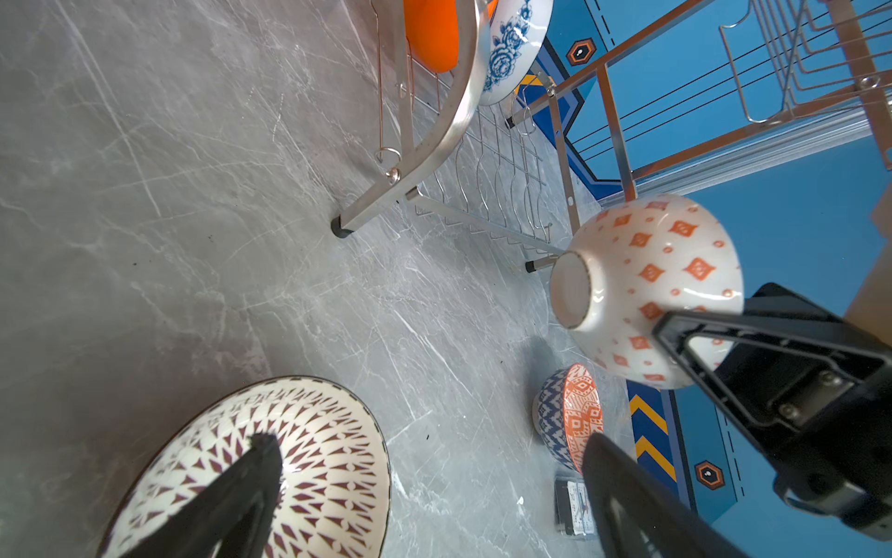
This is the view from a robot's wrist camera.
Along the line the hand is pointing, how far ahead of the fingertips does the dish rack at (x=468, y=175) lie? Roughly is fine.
Approximately 0.35 metres.
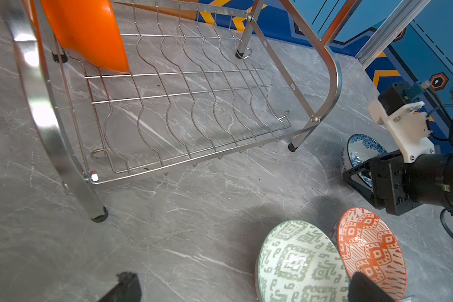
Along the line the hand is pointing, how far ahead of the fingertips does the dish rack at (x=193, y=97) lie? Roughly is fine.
Approximately 0.32 metres.
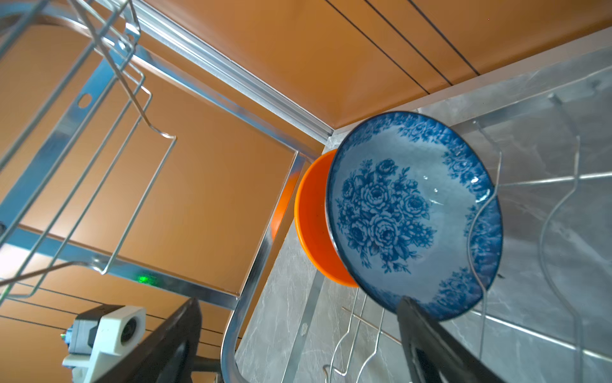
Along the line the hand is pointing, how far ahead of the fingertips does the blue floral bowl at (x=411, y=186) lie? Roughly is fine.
Approximately 0.09 metres.
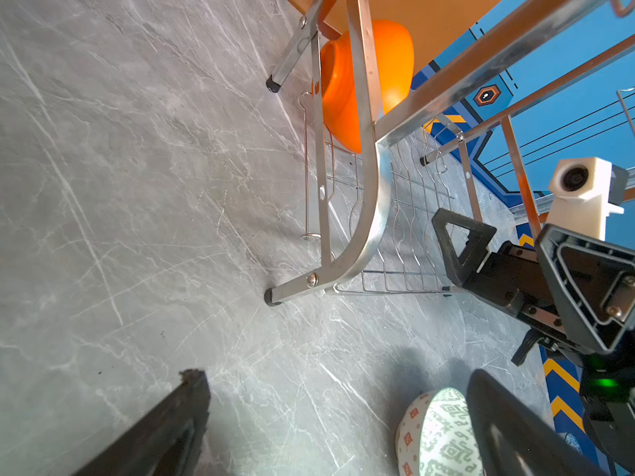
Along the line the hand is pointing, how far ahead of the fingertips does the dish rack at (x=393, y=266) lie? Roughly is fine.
Approximately 0.25 metres.
